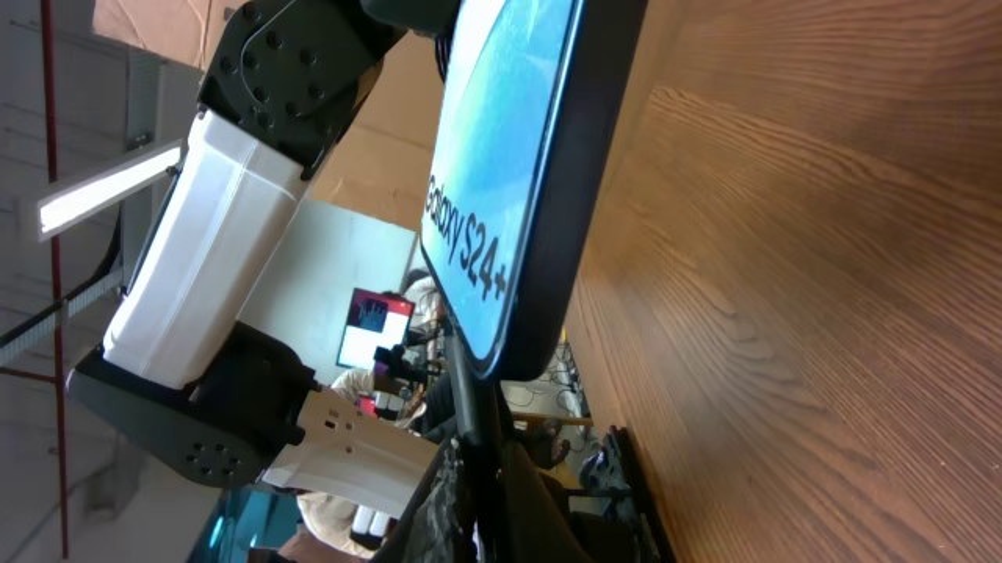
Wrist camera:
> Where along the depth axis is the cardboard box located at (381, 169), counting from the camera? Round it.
84cm
